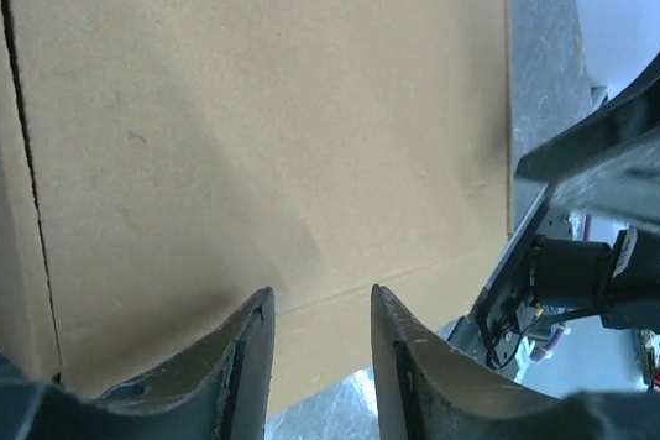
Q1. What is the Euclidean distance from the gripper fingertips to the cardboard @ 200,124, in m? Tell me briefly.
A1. 0.063 meters away.

